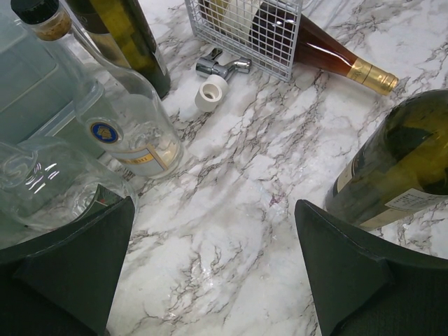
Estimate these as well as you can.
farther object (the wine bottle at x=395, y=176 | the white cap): The white cap.
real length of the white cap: 0.06 m.
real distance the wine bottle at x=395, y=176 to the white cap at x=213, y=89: 0.28 m.
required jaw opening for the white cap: 0.04 m.
